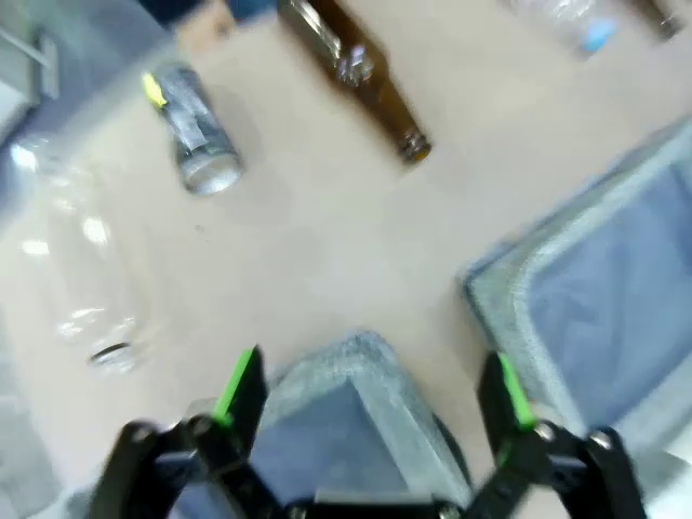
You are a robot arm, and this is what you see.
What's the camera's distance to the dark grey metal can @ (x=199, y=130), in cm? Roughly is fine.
Looks like 28 centimeters.
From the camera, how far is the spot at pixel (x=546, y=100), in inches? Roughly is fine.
It's about 12 inches away.
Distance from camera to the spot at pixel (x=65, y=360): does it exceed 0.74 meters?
nope
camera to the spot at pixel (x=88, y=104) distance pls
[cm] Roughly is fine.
The camera is 147 centimeters from the spot at pixel (x=88, y=104).
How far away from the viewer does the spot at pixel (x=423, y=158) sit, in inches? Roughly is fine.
I'd estimate 12 inches.
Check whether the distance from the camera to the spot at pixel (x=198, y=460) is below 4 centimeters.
nope
